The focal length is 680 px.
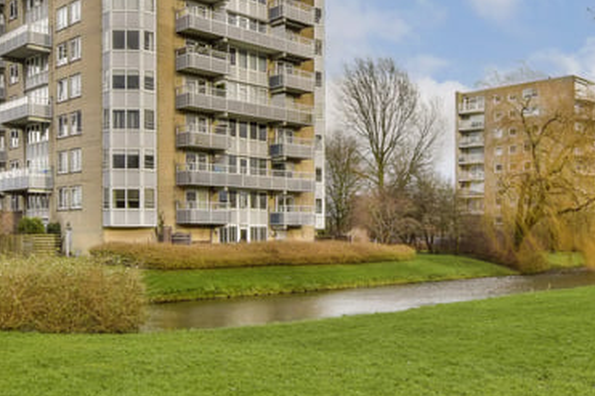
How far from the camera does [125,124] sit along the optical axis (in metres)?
40.7

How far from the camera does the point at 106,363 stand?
1021 cm

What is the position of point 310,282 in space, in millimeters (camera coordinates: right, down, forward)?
(742, 4181, 34303)

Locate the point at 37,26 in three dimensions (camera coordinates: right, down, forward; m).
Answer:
(-16.45, -11.15, 46.15)

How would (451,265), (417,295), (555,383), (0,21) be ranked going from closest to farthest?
(555,383)
(417,295)
(451,265)
(0,21)

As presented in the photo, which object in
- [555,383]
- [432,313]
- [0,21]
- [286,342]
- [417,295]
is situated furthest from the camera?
[0,21]

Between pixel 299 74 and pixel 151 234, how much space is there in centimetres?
1540

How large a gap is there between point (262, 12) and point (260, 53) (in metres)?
2.93

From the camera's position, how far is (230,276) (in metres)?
33.4

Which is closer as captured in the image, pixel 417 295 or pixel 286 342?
pixel 286 342

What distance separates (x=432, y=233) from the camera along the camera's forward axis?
50604mm

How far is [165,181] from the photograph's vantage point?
138 feet

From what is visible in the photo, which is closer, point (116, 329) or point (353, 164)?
point (116, 329)

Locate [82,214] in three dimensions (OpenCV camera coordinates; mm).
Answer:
(-12322, 831, 42431)

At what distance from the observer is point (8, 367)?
32.5 feet

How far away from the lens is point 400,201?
164 feet

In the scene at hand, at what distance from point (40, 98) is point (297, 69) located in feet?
55.6

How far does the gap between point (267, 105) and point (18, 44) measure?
1611 cm

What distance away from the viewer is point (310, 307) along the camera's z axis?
1025 inches

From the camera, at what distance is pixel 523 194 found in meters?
42.2

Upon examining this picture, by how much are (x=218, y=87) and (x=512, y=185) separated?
20184 mm

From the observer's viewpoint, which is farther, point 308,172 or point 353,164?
point 353,164

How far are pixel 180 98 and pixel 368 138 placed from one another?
19.0 m
